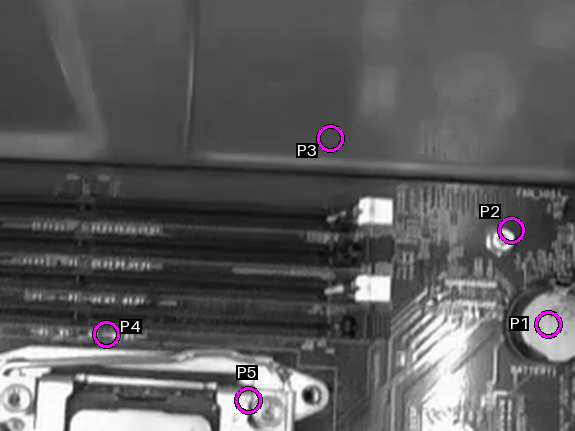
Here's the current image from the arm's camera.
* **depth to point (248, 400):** 21 centimetres.
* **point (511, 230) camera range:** 24 centimetres.
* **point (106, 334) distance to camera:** 21 centimetres.
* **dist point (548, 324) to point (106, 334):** 12 centimetres.
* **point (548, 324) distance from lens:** 23 centimetres.
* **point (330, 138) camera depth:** 21 centimetres.
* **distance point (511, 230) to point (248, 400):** 9 centimetres.
